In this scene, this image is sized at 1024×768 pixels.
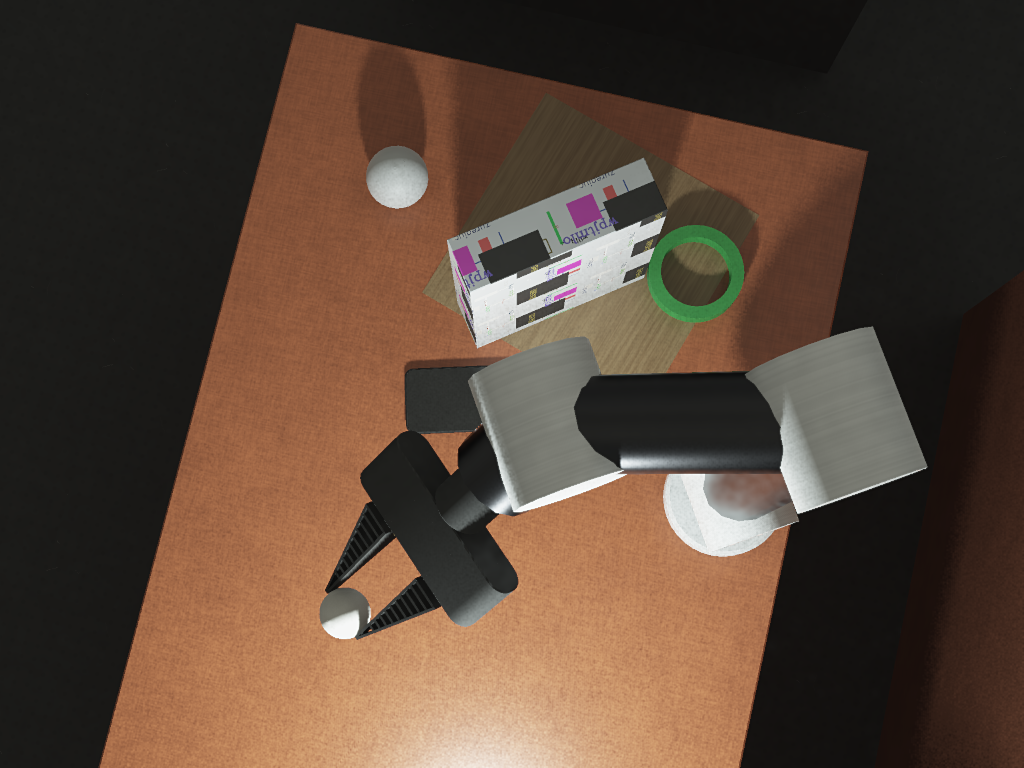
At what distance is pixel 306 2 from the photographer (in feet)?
8.313

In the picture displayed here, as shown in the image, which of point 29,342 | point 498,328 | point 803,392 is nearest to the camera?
point 803,392

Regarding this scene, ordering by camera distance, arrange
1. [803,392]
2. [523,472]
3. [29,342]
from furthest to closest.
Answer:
[29,342]
[523,472]
[803,392]

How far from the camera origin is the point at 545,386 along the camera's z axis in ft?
3.885

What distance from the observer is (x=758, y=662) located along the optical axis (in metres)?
1.740

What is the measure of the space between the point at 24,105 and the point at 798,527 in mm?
1313

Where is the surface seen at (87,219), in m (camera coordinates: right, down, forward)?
(-0.633, -0.245, 2.483)

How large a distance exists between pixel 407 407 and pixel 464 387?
64 millimetres

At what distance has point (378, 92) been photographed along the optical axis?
1.834 m

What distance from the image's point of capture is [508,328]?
5.755ft

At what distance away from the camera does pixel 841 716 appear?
2371 millimetres

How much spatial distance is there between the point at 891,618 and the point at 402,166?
1.079m

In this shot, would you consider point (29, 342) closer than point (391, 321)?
No

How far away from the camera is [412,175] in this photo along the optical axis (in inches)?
69.18

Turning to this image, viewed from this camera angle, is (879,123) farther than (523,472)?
Yes

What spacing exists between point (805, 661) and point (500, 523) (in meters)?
0.796

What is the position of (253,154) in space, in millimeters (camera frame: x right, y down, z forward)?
(-388, -344, 2498)

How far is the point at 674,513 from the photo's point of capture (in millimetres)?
1728

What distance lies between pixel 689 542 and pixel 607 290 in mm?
282

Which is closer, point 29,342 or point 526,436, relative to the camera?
point 526,436

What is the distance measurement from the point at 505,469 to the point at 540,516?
0.566 m

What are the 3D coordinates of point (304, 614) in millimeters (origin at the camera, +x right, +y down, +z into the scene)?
(-218, 242, 1748)

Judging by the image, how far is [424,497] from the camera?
1292 millimetres
